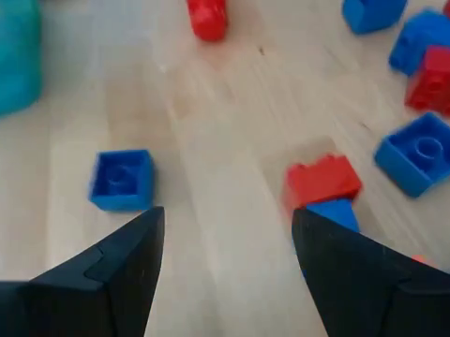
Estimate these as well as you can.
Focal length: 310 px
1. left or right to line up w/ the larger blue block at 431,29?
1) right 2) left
1
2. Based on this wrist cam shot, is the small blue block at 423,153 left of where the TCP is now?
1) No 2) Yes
1
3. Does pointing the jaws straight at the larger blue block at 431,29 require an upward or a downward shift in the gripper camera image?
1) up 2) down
1
